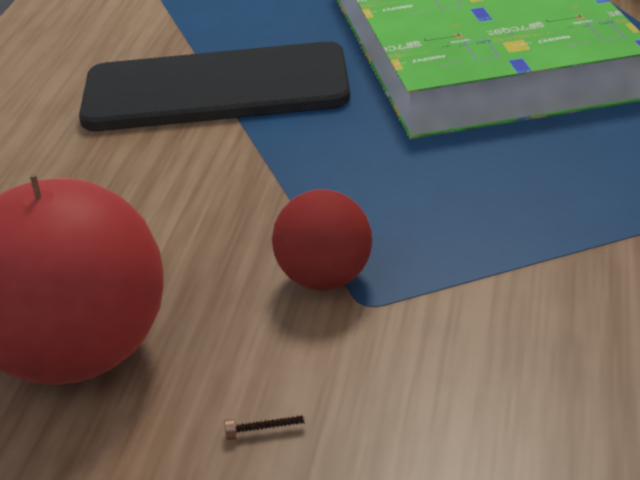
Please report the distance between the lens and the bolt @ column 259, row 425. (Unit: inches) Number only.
18.7
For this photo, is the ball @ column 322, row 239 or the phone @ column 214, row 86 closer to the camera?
ball
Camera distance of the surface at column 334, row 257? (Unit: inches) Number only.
20.7
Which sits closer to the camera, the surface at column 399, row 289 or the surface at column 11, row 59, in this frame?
surface at column 399, row 289
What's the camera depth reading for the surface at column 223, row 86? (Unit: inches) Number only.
27.6
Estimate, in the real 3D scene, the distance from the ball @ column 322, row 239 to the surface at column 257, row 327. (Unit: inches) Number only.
1.8
